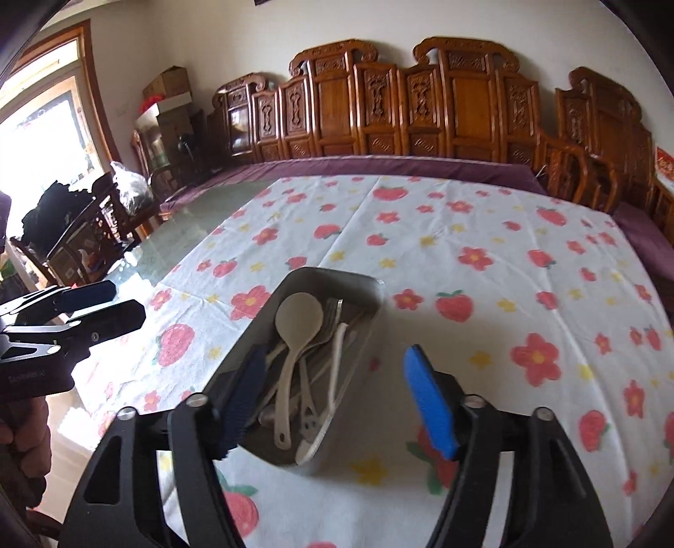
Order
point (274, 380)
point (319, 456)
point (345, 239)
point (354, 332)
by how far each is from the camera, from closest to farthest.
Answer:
1. point (319, 456)
2. point (274, 380)
3. point (354, 332)
4. point (345, 239)

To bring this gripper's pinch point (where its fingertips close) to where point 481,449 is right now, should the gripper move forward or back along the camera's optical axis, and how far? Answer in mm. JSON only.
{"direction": "back", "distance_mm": 78}

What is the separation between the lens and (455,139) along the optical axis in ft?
3.24

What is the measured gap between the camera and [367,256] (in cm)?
39.7

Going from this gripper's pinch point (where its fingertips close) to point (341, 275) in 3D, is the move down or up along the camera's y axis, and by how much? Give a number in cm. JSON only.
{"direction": "up", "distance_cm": 4.6}

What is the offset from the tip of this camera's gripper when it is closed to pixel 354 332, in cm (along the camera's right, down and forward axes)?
(2.1, 1.9, 16.5)

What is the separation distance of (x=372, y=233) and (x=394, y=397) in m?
0.29

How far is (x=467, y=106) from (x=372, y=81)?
0.48 metres

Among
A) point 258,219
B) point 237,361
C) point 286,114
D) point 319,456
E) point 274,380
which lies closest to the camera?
point 319,456

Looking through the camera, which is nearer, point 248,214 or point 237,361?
point 237,361

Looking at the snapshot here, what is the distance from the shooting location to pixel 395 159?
1.08 meters

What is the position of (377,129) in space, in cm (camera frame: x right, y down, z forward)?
(20.8, -77.6, 112.5)

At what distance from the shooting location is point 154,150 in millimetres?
1374

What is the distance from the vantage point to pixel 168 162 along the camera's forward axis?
55.80 inches

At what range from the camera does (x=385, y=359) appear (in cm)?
26.4

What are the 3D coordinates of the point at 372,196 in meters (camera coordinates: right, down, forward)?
(0.082, -0.197, 0.556)

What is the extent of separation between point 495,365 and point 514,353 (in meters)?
0.03

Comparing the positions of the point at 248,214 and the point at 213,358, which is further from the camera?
the point at 248,214

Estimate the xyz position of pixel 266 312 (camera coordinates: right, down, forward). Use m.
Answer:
(-0.077, 0.031, 0.279)

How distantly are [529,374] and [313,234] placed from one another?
1.350ft

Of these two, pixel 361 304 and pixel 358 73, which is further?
pixel 358 73

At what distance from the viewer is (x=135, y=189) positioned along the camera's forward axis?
4.381ft

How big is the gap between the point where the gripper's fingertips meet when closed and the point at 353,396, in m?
0.11

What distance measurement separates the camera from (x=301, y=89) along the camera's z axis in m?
1.16

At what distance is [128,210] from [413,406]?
76.92 inches

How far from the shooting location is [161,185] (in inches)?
53.38

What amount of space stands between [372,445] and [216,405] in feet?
0.58
